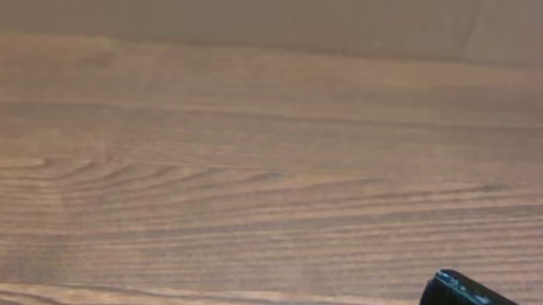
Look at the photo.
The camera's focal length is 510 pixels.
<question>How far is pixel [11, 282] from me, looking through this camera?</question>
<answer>27.8 centimetres</answer>
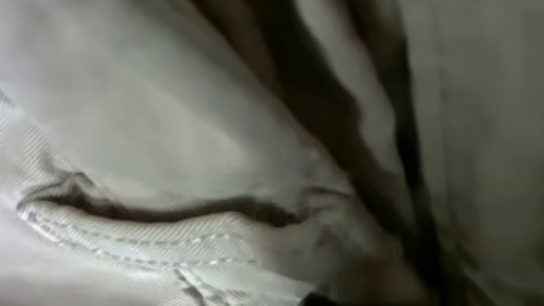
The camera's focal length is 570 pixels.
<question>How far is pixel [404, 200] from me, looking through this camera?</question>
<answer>7.9 centimetres</answer>
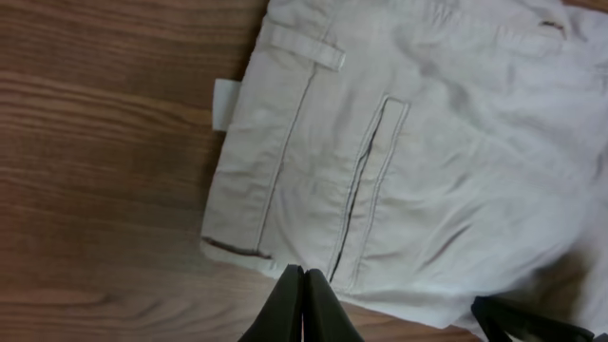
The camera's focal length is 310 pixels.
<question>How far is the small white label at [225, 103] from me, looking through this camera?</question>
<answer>22.2 centimetres</answer>
